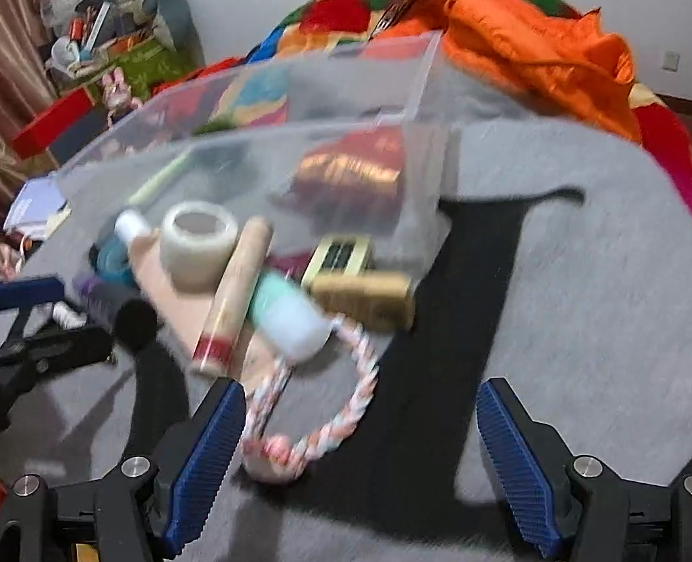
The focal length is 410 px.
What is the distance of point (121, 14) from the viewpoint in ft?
4.51

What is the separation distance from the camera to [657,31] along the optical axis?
3.643 feet

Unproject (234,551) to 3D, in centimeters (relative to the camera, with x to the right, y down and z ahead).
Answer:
(-3.7, 8.8, 10.8)

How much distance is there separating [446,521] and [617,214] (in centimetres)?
17.9

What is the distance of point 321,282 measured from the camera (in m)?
0.17

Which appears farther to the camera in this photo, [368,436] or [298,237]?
[298,237]

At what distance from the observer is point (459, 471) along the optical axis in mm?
121

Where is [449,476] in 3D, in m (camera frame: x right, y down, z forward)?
(0.034, 0.064, 0.120)

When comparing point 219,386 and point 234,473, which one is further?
point 234,473

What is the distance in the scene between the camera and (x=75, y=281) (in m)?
0.22

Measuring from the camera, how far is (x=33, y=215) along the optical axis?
76.1 centimetres

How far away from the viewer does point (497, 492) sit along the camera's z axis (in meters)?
0.11

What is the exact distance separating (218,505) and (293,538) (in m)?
0.03

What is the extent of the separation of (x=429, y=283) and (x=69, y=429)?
0.627ft

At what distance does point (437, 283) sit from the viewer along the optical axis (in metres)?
0.18

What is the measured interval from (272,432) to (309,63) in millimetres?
268

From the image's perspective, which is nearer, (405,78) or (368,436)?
(368,436)

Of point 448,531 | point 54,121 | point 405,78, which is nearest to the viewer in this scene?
point 448,531

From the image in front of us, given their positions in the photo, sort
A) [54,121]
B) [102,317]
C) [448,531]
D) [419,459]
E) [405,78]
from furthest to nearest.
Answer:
[54,121] > [405,78] > [102,317] > [419,459] > [448,531]

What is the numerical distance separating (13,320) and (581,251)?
0.39 m

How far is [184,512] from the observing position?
6.6cm

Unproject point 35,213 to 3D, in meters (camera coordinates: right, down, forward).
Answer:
(-0.756, -0.166, 0.765)
